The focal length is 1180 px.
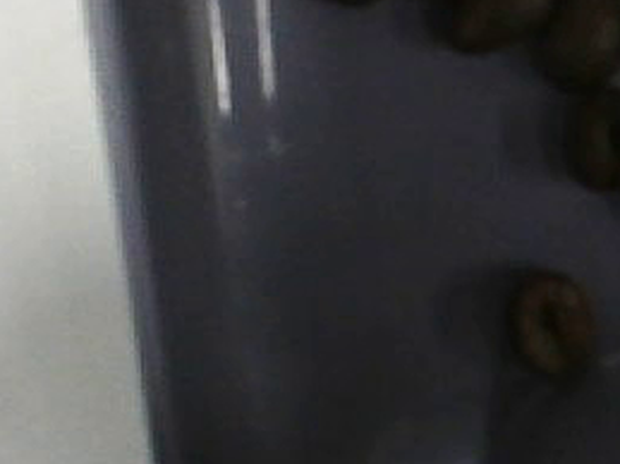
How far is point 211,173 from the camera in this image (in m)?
0.140

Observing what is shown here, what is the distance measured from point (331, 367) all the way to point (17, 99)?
4.8 cm

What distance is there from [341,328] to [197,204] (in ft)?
0.076

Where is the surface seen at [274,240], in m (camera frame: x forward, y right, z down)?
(0.142, -0.004, 0.001)

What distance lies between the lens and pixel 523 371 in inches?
5.64

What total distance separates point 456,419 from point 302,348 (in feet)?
0.070

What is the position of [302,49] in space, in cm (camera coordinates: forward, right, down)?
(13.6, -0.1, -2.1)

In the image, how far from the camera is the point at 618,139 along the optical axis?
13.3cm

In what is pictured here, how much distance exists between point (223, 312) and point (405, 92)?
0.114ft

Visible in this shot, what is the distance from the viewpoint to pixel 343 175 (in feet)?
0.457

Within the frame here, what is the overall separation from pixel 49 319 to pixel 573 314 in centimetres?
6.3

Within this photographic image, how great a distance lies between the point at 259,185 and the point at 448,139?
0.023 metres

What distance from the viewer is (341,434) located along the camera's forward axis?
14.8cm

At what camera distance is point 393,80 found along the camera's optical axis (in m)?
0.136

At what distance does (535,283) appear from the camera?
0.139m

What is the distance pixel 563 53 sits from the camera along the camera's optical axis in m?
0.131

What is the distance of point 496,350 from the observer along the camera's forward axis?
0.470 ft

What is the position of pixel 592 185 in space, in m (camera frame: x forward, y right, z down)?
(0.135, 0.033, -0.005)
